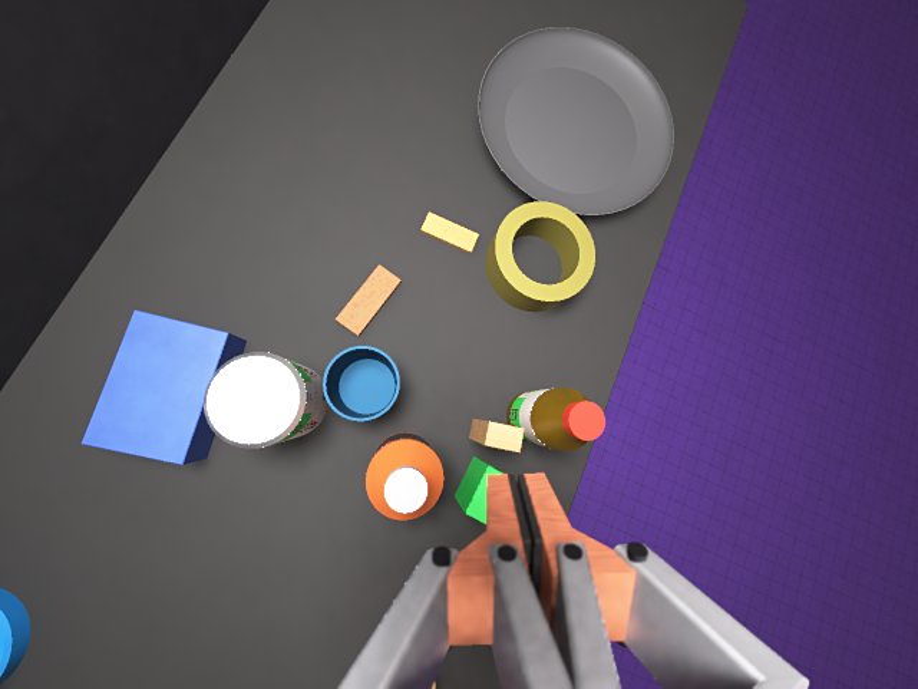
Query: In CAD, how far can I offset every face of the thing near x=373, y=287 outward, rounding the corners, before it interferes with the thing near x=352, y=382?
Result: 0.023 meters
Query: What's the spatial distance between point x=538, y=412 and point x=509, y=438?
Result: 0.035 meters
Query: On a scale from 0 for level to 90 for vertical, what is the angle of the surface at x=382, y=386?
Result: 0 degrees
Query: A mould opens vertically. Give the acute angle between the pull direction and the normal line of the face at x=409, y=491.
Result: 0 degrees
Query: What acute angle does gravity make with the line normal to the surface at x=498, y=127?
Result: 18 degrees
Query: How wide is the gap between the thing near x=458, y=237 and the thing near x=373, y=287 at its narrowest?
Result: 0.062 meters
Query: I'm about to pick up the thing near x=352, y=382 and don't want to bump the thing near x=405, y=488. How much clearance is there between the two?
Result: 0.024 meters
